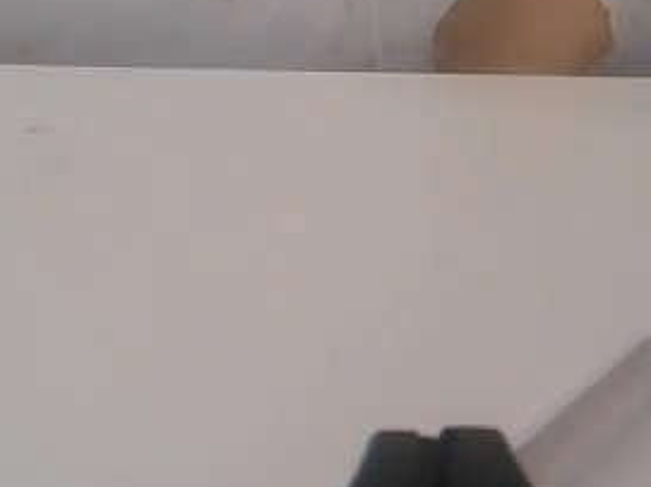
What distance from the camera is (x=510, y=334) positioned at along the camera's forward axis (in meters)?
0.48

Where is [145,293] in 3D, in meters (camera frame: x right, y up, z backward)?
(-0.078, -0.022, -0.523)

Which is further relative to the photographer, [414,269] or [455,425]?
[414,269]

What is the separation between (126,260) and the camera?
1.796 feet

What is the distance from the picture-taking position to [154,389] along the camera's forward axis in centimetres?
46.3

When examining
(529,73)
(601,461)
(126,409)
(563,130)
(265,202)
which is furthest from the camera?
(529,73)

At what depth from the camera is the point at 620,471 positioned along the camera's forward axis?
40.8 centimetres

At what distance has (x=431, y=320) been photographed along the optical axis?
0.50 m

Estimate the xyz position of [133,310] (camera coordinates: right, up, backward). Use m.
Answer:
(-0.081, -0.028, -0.511)

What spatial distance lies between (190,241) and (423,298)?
0.391 ft

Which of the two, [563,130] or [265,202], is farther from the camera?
[563,130]

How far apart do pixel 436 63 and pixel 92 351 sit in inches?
13.60

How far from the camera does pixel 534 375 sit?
18.12 inches

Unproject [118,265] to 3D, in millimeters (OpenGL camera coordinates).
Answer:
(-93, -9, -544)

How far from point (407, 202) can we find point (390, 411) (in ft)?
0.54

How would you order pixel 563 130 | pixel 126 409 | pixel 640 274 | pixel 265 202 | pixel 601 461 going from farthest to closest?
pixel 563 130 > pixel 265 202 > pixel 640 274 > pixel 126 409 > pixel 601 461

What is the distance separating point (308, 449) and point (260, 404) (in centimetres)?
3.3

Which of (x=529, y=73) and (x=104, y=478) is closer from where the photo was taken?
(x=104, y=478)

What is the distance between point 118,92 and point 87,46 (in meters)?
0.06

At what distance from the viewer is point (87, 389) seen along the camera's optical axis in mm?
466

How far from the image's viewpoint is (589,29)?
0.72 m

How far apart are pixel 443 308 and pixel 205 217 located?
0.14 metres

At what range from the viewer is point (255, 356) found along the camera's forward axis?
480mm
